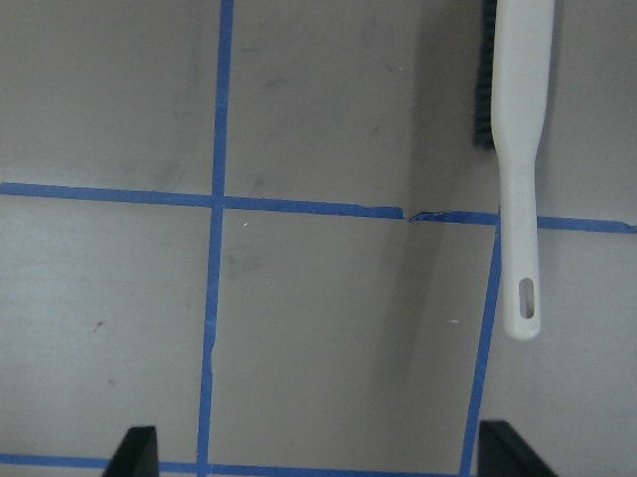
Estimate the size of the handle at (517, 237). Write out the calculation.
Real size ≈ 12.7 cm
Edges: (515, 162), (522, 338)
Size in pixels = √((522 − 515)² + (338 − 162)²) = 176 px
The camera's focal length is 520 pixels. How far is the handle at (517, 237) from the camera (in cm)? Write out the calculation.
Depth = focal length × real size ÷ size in pixels = 520 × 12.7 ÷ 176 = 37.5 cm
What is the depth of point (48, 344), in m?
0.446
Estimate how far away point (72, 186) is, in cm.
42.3
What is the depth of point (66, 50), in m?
0.404
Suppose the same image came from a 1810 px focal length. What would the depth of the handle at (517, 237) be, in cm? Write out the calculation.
Depth = focal length × real size ÷ size in pixels = 1810 × 12.7 ÷ 176 = 130.6 cm
